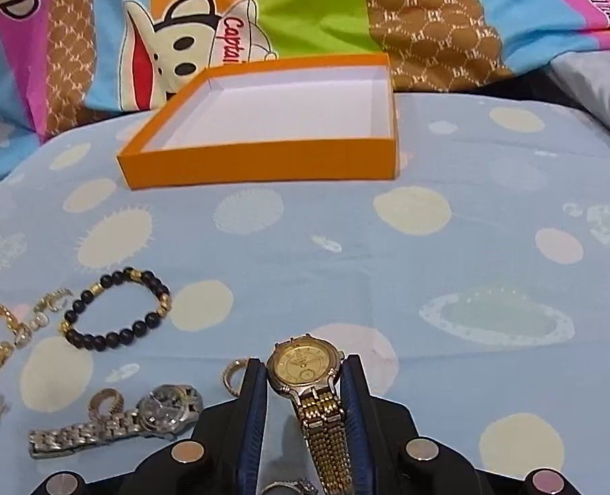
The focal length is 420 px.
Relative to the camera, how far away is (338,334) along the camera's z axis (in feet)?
0.607

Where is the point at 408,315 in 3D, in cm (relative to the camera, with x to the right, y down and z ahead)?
(4.8, 3.1, 18.7)

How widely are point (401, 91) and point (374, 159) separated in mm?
235

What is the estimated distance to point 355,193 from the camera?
26.5cm

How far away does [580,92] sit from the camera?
33.0cm

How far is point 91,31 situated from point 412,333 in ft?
2.014

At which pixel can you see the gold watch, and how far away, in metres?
(306,365), 0.120 metres

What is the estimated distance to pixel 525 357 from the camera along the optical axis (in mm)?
159

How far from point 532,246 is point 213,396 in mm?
183

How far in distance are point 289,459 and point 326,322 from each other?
67 millimetres

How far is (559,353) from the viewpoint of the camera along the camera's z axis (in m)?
0.157

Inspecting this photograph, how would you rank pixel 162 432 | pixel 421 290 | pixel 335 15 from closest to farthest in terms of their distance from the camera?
pixel 162 432
pixel 421 290
pixel 335 15

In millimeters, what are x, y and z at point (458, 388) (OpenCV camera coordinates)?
(62, 57, 155)

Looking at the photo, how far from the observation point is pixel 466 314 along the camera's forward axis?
182 millimetres

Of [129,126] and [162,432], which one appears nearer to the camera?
[162,432]

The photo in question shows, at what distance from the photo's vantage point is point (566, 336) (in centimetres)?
16.3

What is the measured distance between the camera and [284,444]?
14.9cm

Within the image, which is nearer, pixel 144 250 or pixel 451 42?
pixel 144 250
